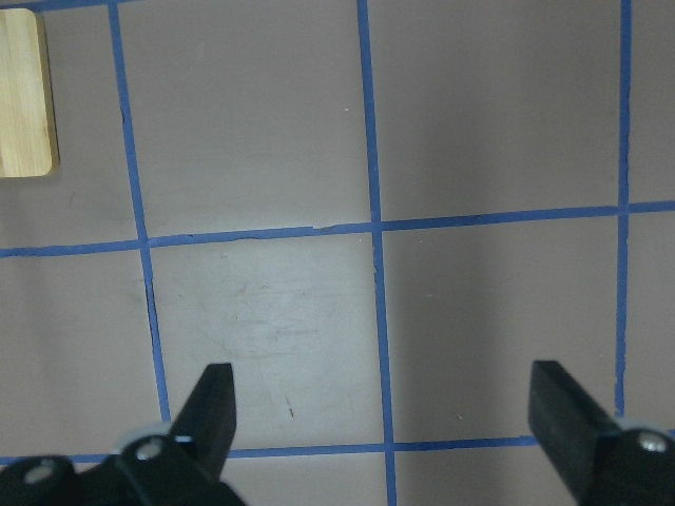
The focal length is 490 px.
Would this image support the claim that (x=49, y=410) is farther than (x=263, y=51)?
Yes

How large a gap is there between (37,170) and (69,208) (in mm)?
46

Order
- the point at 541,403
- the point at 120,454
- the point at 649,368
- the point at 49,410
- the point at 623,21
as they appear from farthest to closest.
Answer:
the point at 49,410
the point at 649,368
the point at 623,21
the point at 541,403
the point at 120,454

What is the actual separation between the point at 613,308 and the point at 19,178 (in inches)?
24.02

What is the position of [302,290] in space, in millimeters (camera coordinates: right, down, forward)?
(-45, 40, 501)

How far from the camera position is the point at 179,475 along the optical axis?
0.293 feet

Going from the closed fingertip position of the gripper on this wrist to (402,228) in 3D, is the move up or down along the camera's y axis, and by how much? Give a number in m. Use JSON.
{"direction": "up", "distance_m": 0.062}

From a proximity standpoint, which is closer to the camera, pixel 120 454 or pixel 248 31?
pixel 120 454

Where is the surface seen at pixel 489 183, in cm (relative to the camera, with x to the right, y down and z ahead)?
(13.9, -6.5, 47.6)

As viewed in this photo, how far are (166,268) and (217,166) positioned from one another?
0.118m

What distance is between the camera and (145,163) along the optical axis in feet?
1.605

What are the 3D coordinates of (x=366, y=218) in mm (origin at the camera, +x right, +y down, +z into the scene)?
(20, -32, 487)

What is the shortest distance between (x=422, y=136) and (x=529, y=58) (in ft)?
0.395

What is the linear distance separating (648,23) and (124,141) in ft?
1.658

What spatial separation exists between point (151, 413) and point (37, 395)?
127 millimetres

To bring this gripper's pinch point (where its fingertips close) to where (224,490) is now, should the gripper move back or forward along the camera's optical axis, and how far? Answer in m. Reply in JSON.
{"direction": "back", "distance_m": 0.079}

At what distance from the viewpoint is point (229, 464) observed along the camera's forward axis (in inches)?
21.10

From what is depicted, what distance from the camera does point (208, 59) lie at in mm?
471

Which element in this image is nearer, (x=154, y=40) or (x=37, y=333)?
(x=154, y=40)

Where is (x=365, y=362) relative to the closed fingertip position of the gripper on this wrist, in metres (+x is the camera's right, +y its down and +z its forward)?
(0.009, 0.076, 0.351)

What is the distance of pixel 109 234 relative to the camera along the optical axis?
1.648 ft

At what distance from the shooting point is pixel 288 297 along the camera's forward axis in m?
0.503

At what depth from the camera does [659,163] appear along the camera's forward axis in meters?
0.466

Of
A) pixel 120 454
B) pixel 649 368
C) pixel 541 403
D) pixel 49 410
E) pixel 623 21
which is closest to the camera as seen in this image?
pixel 120 454

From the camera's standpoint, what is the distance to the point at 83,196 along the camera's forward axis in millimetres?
497

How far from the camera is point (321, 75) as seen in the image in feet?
1.536

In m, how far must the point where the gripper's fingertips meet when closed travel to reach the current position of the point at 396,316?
0.345
